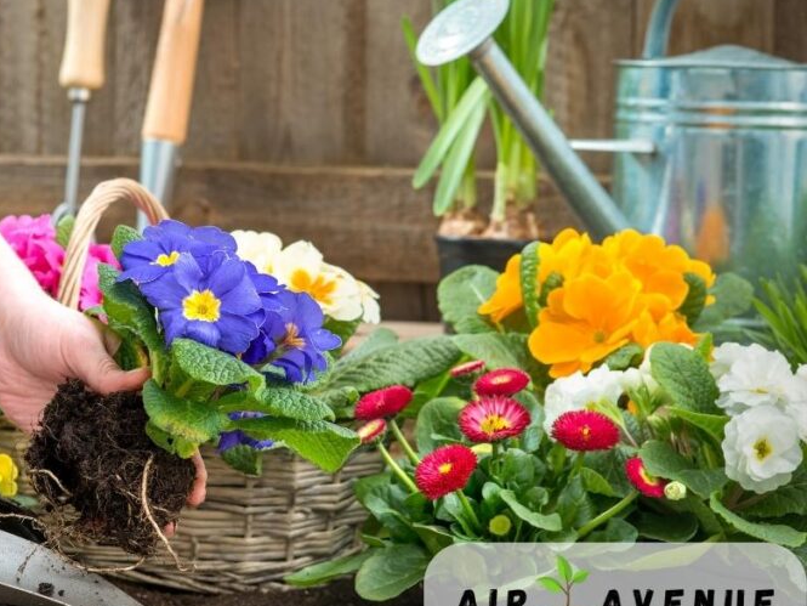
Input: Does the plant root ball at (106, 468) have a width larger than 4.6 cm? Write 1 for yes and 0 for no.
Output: 1
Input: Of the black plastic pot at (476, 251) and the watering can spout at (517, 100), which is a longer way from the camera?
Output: The farther one is the black plastic pot.
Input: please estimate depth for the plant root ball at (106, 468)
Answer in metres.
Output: Somewhere near 1.285 m.
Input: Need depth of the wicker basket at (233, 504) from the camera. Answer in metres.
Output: About 1.488 m.
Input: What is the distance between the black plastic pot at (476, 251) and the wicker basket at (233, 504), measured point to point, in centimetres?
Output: Roughly 58.8 cm in a straight line.
